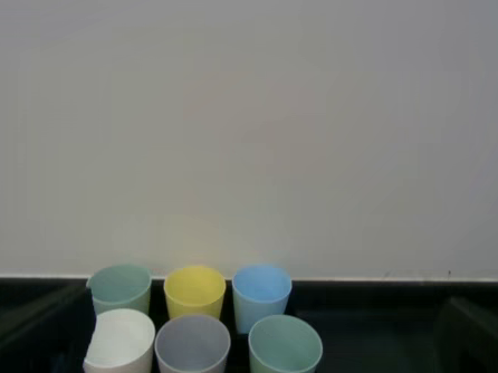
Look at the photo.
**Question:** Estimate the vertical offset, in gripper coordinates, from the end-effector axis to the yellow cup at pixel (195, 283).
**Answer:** 22.6 centimeters down.

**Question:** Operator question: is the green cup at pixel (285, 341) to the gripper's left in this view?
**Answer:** Nope.

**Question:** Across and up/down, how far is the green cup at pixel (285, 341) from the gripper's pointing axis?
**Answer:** 2.8 centimeters right; 24.3 centimeters down.

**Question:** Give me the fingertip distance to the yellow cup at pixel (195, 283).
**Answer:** 37.8 centimeters.

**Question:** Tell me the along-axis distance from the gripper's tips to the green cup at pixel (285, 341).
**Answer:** 22.1 centimeters.

